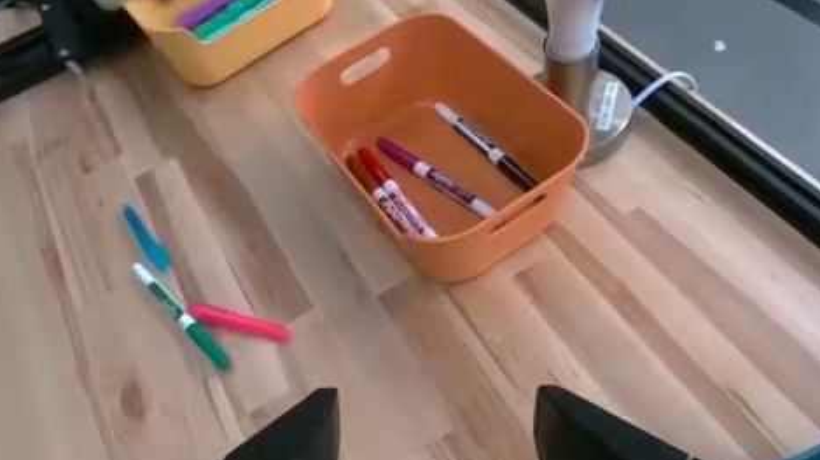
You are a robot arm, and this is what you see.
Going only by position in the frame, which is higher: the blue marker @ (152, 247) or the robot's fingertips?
the blue marker @ (152, 247)

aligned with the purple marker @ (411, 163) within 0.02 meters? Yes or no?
yes

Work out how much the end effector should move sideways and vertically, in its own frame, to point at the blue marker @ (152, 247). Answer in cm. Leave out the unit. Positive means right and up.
-21.7, -6.4

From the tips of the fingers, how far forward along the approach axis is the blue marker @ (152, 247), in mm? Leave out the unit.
381

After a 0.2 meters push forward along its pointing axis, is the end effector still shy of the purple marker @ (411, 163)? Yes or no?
yes

